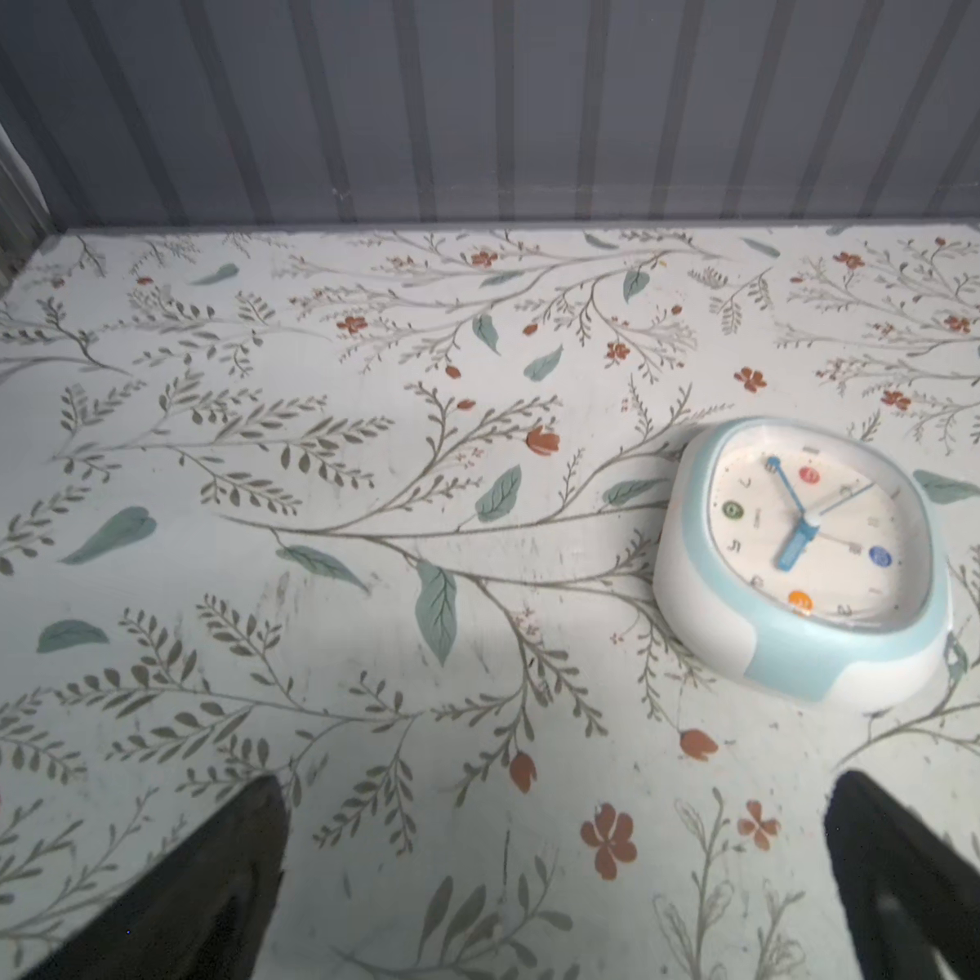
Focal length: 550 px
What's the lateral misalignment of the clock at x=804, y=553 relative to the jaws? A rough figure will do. 3 inches right, more or less.
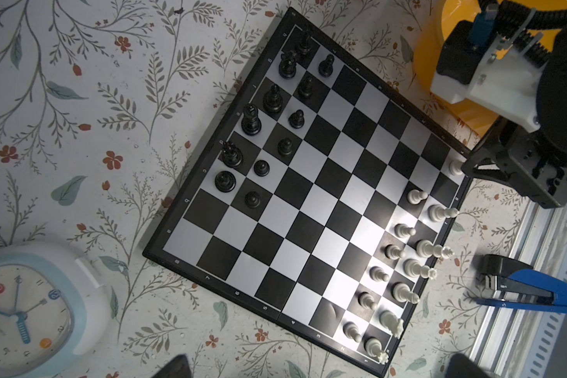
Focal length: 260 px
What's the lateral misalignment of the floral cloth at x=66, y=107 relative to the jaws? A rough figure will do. 9 inches left, more or less.
